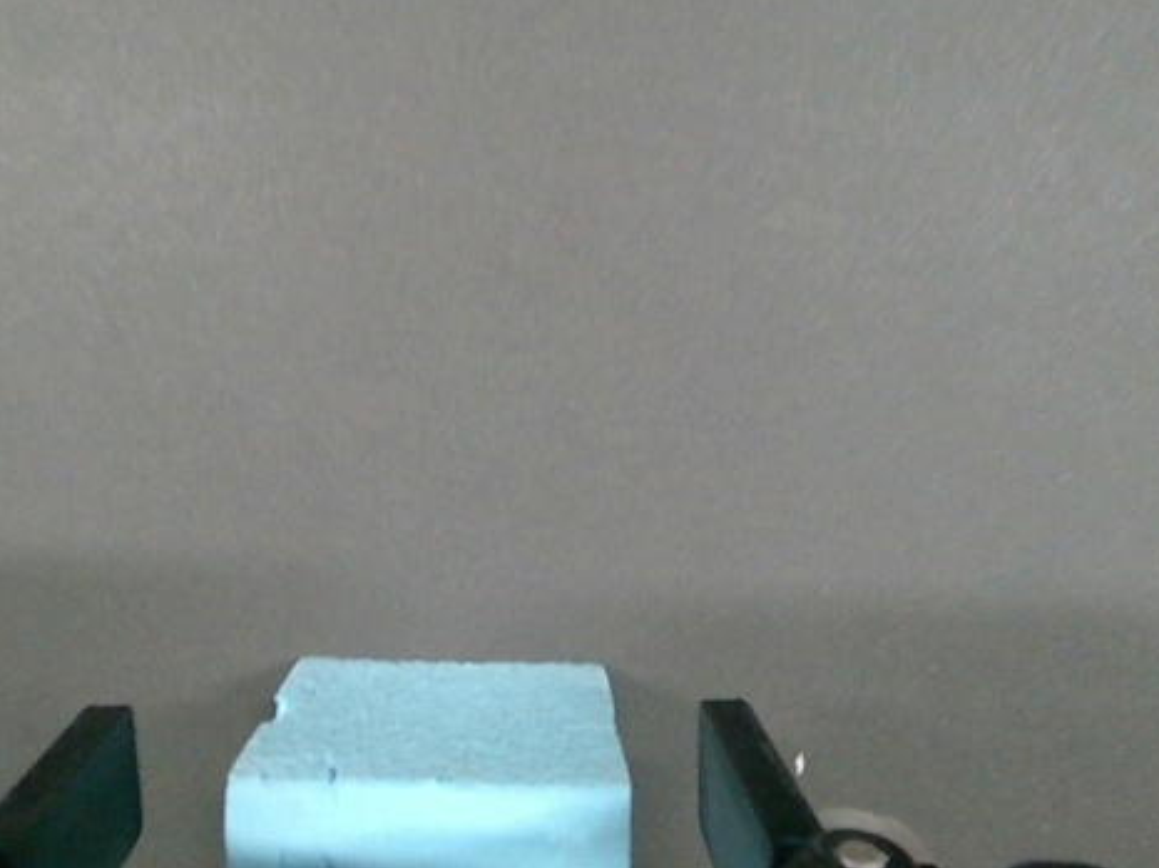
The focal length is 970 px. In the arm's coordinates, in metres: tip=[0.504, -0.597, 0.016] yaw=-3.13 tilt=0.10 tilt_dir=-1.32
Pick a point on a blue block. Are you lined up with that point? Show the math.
Blue block: at (426, 839)
Where the gripper would land: (422, 765)
Error right in the picture ≈ 0.003 m
Error up in the picture ≈ -0.002 m
Picture right, in the arm's axes = (cos(yaw), sin(yaw)) = (cos(-3.13), sin(-3.13)) = (-1.000, -0.012)
Picture up, in the arm's axes = (-sin(yaw), cos(yaw)) = (0.012, -1.000)
Move = error right * picture right + error up * picture up = 0.003 * (-1.000, -0.012) + (-0.002) * (0.012, -1.000) = (-0.003, 0.002) m
Goal = tip + move = (0.504, -0.597) + (-0.003, 0.002) = (0.501, -0.595) m
Distance to move = sqrt((-0.003)^2 + 0.002^2) = 0.004 m
Lined up (within 0.02 m)? 0.004 < 0.02, so yes
